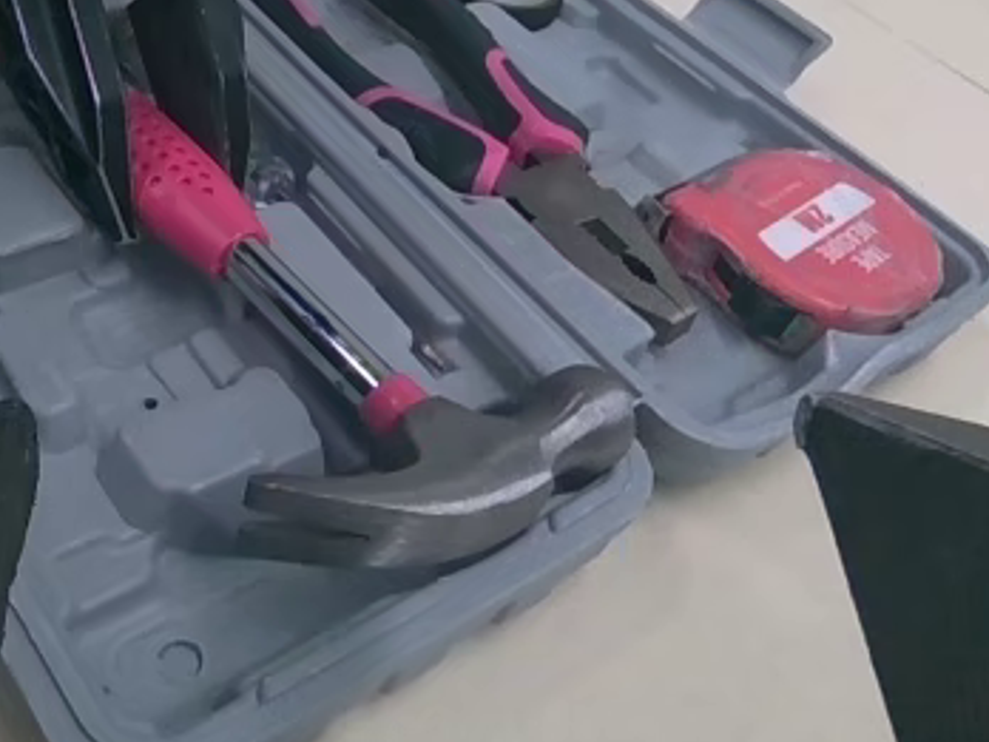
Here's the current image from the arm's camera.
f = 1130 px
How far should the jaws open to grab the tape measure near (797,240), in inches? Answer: 2.3 in
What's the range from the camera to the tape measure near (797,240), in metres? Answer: 0.271 m
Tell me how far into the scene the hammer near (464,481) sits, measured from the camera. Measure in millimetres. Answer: 192 mm
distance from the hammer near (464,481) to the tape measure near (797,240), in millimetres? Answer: 127 mm
